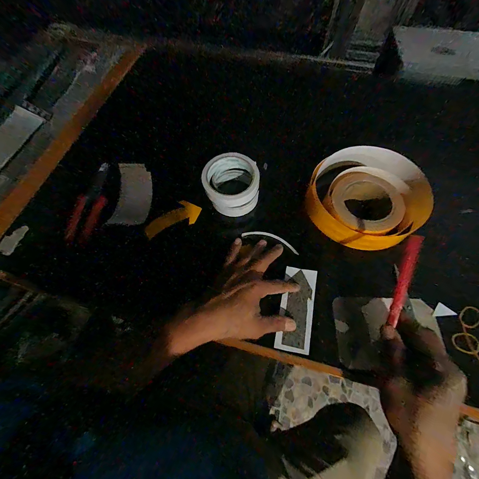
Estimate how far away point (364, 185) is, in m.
0.40
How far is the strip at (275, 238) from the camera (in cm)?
42.9
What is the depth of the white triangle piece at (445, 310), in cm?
38.1
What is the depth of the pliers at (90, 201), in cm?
45.5
